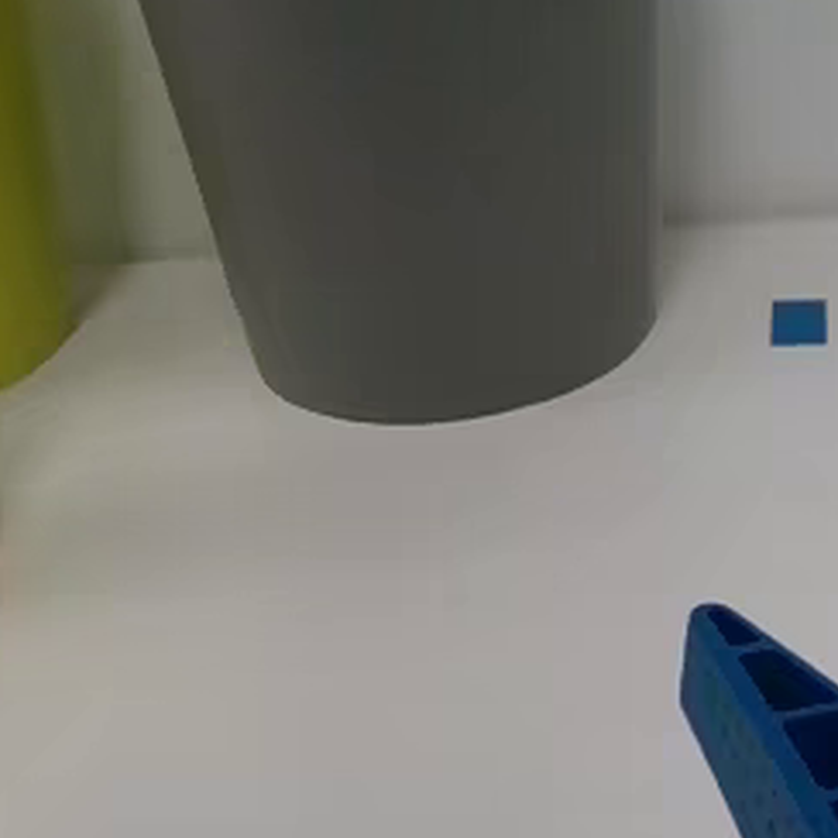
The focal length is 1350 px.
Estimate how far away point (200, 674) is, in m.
0.364
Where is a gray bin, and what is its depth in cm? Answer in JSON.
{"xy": [406, 46], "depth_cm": 41.5}
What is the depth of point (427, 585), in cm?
38.3
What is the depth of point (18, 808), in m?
0.328
